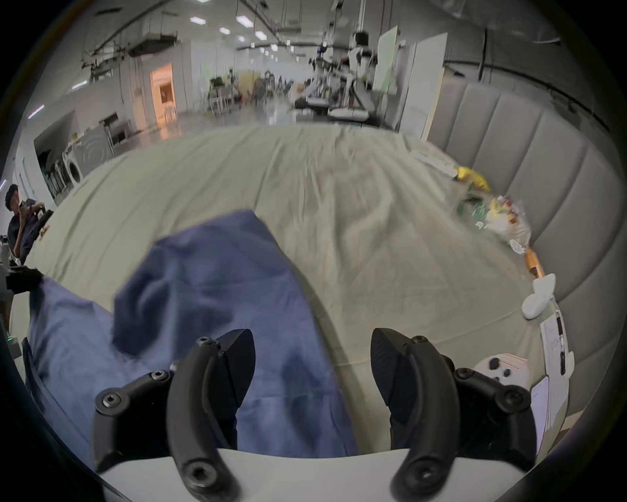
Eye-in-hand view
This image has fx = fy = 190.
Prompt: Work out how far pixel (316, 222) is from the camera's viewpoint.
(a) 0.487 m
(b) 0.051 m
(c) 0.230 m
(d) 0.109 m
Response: (c) 0.230 m

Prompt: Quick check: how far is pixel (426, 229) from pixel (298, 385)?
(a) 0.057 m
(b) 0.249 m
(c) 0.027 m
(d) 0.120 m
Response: (b) 0.249 m

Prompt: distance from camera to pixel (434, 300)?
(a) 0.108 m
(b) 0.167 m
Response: (b) 0.167 m

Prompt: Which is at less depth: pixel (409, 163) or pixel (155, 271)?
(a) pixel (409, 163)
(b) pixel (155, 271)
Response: (b) pixel (155, 271)

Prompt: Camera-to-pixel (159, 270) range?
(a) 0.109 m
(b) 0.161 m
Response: (b) 0.161 m

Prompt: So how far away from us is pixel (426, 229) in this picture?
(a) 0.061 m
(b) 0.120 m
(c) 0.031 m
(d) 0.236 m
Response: (d) 0.236 m

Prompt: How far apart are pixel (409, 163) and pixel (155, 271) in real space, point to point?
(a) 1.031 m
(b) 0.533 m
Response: (b) 0.533 m

